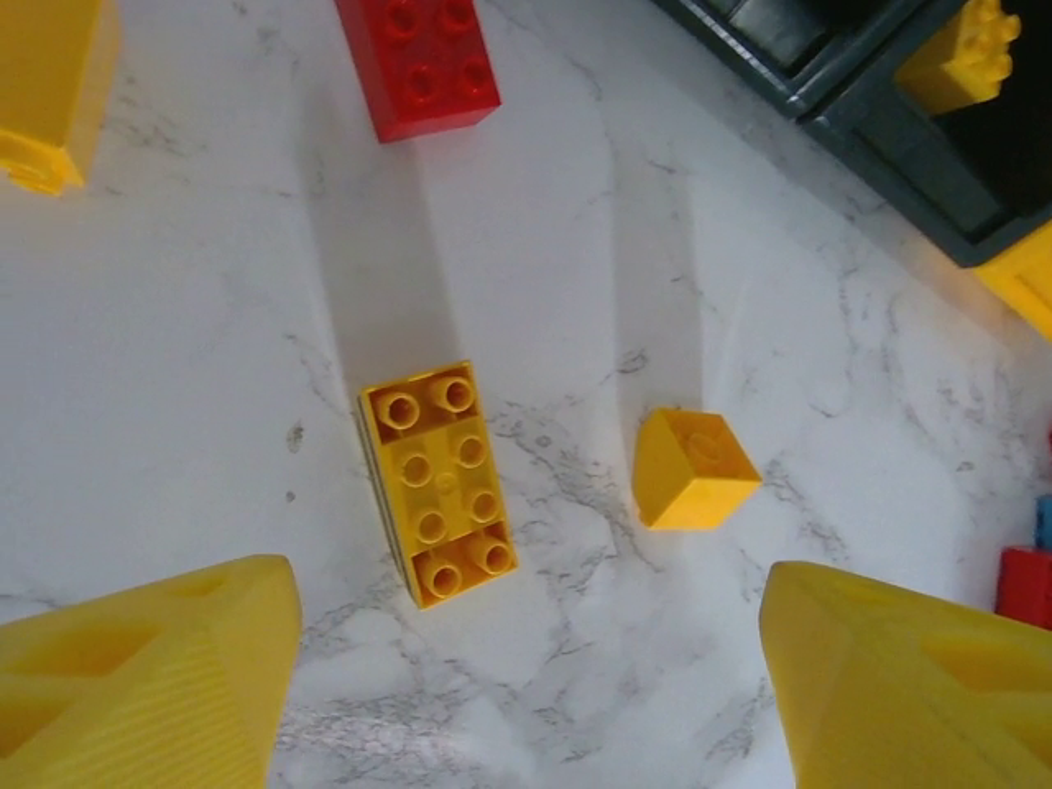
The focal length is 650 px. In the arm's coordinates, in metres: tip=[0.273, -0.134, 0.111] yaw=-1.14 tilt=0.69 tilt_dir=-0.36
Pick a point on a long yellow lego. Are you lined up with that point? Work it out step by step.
Long yellow lego: pixel (436, 485)
Spot straight below the gripper: (350, 477)
Gap right in the picture ≈ 0.018 m
Gap up in the picture ≈ 0.001 m
Picture right, in the arm's axes = (cos(yaw), sin(yaw)) = (cos(-1.14), sin(-1.14)) = (0.418, -0.909)
Picture up, in the arm's axes = (-sin(yaw), cos(yaw)) = (0.909, 0.418)
Move = gap right · picture right + gap up · picture up = 0.018 · (0.418, -0.909) + 0.001 · (0.909, 0.418) = (0.008, -0.016) m
Goal = tip + move = (0.273, -0.134) + (0.008, -0.016) = (0.281, -0.150) m
Length of the move = √(0.008² + (-0.016)²) = 0.018 m
Lined up (within 0.02 m)? 0.018 < 0.02, so yes
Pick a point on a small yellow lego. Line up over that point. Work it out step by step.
Small yellow lego: pixel (694, 467)
Spot straight below the gripper: (350, 477)
Gap right in the picture ≈ 0.102 m
Gap up in the picture ≈ 0.000 m
Picture right, in the arm's axes = (cos(yaw), sin(yaw)) = (cos(-1.14), sin(-1.14)) = (0.418, -0.909)
Picture up, in the arm's axes = (-sin(yaw), cos(yaw)) = (0.909, 0.418)
Move = gap right · picture right + gap up · picture up = 0.102 · (0.418, -0.909) + 0.000 · (0.909, 0.418) = (0.043, -0.093) m
Goal = tip + move = (0.273, -0.134) + (0.043, -0.093) = (0.316, -0.227) m
Length of the move = √(0.043² + (-0.093)²) = 0.102 m
Lined up before the move (within 0.02 m)? 0.102 ≥ 0.02, so no
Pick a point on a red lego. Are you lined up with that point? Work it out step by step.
Red lego: pixel (416, 63)
Spot straight below the gripper: (350, 477)
Gap right in the picture ≈ 0.012 m
Gap up in the picture ≈ 0.111 m
Picture right, in the arm's axes = (cos(yaw), sin(yaw)) = (cos(-1.14), sin(-1.14)) = (0.418, -0.909)
Picture up, in the arm's axes = (-sin(yaw), cos(yaw)) = (0.909, 0.418)
Move = gap right · picture right + gap up · picture up = 0.012 · (0.418, -0.909) + 0.111 · (0.909, 0.418) = (0.106, 0.035) m
Goal = tip + move = (0.273, -0.134) + (0.106, 0.035) = (0.379, -0.099) m
Length of the move = √(0.106² + 0.035²) = 0.112 m
Lined up (within 0.02 m)? 0.112 ≥ 0.02, so no
